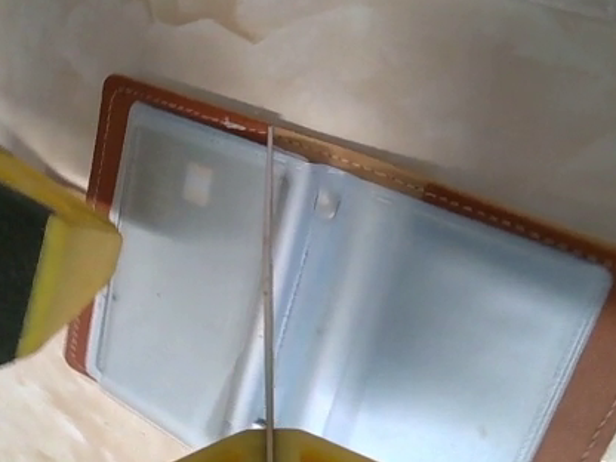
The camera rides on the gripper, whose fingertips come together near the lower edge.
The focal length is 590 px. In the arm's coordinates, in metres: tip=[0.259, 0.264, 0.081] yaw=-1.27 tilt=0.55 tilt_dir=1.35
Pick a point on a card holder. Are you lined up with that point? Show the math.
Card holder: at (468, 344)
Where the gripper would land: (384, 341)
Error right in the image ≈ 0.021 m
Error up in the image ≈ 0.002 m
Image right, in the arm's axes = (cos(yaw), sin(yaw)) = (cos(-1.27), sin(-1.27)) = (0.296, -0.955)
Image up, in the arm's axes = (-sin(yaw), cos(yaw)) = (0.955, 0.296)
Move = error right × image right + error up × image up = 0.021 × (0.296, -0.955) + 0.002 × (0.955, 0.296) = (0.008, -0.019) m
Goal = tip + move = (0.259, 0.264) + (0.008, -0.019) = (0.267, 0.245) m
Distance to move = √(0.008² + (-0.019)²) = 0.021 m
Lined up (within 0.02 m)? 0.021 ≥ 0.02, so no
